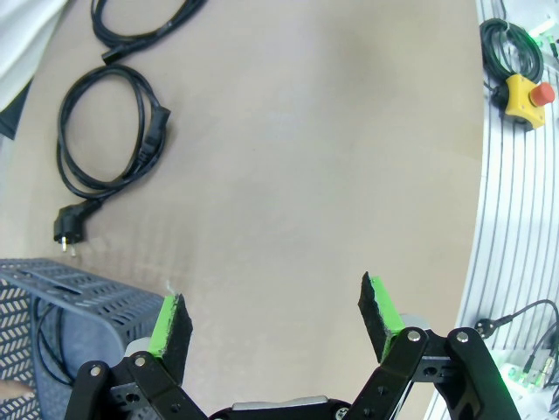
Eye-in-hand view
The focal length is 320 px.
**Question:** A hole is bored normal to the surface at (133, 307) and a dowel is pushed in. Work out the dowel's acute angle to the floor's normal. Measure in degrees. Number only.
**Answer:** 87

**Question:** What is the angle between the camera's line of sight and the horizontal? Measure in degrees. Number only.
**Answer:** 87

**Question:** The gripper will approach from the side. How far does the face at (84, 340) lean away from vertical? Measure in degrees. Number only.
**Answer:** 89

